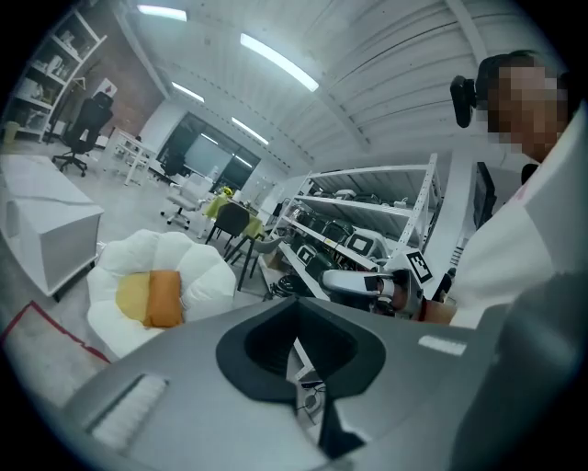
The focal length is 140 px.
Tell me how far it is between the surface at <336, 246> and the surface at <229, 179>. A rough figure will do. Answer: roughly 17 ft
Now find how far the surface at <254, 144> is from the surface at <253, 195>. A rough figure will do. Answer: roughly 7 ft
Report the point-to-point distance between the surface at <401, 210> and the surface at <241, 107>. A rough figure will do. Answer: roughly 13 ft
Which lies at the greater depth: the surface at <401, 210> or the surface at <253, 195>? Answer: the surface at <253, 195>
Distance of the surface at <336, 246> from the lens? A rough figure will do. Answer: roughly 4 ft
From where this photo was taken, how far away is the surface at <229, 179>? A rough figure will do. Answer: roughly 16 ft
